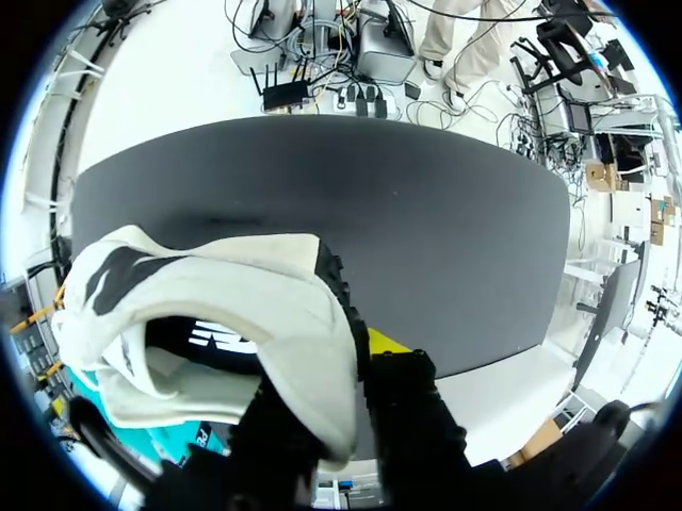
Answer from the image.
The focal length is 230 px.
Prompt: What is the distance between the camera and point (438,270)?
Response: 294 mm

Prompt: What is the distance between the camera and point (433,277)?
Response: 295 mm

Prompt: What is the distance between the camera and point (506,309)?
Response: 322 mm

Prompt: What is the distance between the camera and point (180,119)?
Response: 864 mm

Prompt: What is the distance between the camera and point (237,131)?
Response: 241 mm

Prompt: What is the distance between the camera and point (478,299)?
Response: 310 mm

